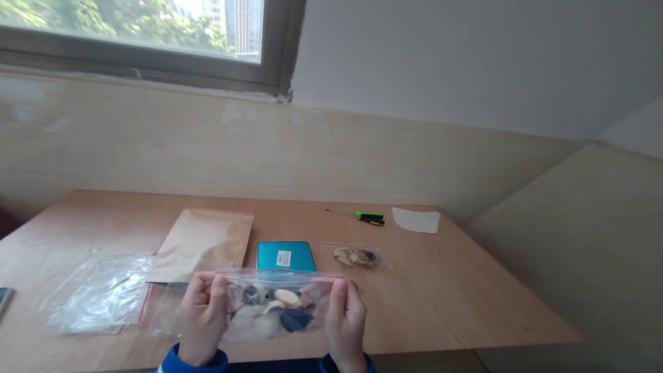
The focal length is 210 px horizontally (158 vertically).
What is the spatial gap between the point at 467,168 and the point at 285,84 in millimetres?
623

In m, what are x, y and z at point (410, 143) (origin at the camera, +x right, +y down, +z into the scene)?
(0.211, -0.154, 0.658)

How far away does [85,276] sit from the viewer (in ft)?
0.925

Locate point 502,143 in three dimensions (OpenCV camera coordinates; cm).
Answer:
(45.9, -15.2, 70.9)

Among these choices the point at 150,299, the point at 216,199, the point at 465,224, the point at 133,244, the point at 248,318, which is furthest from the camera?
the point at 465,224

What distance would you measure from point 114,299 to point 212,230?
228 millimetres

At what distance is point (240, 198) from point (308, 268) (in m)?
0.375

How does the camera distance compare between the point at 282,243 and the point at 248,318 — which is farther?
the point at 282,243

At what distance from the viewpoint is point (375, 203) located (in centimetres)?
78.6

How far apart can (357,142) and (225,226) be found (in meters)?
0.458

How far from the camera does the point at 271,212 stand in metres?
0.611

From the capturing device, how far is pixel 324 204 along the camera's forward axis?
0.721m

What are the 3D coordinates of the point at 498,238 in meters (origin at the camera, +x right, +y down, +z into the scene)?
(0.641, 0.281, 0.934)

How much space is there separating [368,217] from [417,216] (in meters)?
0.185

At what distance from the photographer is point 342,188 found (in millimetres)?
704

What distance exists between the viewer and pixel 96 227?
40.0 cm

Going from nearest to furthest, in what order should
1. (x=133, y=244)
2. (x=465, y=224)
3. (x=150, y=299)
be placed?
(x=150, y=299) → (x=133, y=244) → (x=465, y=224)

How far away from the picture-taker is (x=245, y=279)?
226mm

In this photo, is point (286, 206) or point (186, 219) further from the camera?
point (286, 206)

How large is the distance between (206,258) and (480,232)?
1.045m

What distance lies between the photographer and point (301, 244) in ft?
1.611

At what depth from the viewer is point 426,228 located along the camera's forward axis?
72.4cm

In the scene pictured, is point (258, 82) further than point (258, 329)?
Yes
